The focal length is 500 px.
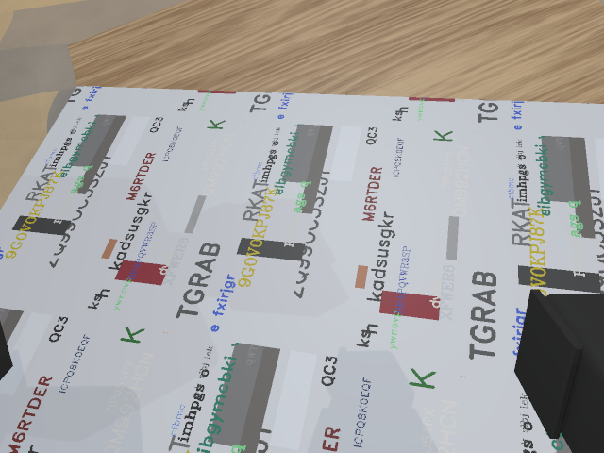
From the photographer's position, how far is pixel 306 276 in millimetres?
167

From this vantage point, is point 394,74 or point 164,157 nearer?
point 164,157

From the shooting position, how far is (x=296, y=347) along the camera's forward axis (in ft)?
0.51

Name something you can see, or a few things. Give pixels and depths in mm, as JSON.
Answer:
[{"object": "book", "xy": [305, 270], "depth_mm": 168}]

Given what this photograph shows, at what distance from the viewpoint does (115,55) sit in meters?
0.28

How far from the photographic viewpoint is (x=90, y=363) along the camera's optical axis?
0.534 feet

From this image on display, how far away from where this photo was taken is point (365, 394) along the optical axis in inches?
5.64

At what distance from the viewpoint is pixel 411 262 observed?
163 mm

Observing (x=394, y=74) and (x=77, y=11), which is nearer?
(x=394, y=74)

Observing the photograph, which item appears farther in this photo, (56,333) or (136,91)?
(136,91)

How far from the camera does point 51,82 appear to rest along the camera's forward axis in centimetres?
27.4

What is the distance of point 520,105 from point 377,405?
0.415 feet

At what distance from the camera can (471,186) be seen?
0.574 ft

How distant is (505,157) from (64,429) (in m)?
0.17

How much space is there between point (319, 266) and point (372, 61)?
0.12 m

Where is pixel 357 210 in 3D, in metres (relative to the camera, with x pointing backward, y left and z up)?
(-0.177, -0.020, 0.006)

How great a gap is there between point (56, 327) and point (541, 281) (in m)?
0.16

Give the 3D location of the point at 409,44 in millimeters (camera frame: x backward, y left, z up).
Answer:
(-244, -52, 89)
